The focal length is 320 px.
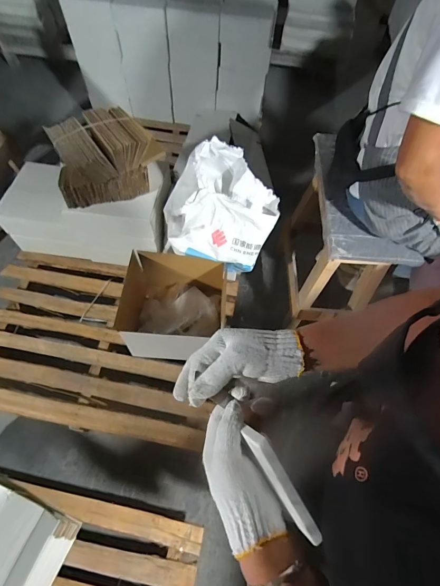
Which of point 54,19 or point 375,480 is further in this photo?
point 54,19

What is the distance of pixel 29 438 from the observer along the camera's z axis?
1.179m

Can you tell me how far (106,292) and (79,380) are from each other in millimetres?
373

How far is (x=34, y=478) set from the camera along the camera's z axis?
1096mm

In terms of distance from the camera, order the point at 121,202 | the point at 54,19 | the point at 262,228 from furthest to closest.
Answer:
the point at 54,19, the point at 121,202, the point at 262,228

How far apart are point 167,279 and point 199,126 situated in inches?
42.19

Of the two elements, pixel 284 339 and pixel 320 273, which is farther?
pixel 320 273

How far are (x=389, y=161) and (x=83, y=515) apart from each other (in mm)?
1291

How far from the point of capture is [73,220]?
1140 mm

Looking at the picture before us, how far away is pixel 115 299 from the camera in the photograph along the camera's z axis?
134.4cm

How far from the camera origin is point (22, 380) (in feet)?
3.785

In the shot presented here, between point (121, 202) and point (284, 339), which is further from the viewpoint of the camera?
point (121, 202)

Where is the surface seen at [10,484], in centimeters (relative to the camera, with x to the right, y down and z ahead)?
(-62.7, 57.4, 95.8)

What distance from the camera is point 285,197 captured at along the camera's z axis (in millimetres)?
1737

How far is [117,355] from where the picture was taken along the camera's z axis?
1.214 m

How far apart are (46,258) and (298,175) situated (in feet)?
4.378

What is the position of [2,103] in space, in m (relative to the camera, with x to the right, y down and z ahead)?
(-1.347, -1.177, 1.985)

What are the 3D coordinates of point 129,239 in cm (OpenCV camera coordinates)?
(-34.6, -20.5, 122.2)

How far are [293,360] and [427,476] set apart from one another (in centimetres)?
18.3

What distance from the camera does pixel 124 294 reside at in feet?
3.862

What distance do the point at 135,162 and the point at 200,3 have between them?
107.5 centimetres

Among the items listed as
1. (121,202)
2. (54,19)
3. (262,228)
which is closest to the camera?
(262,228)

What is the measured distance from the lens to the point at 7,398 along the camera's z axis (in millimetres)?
1121
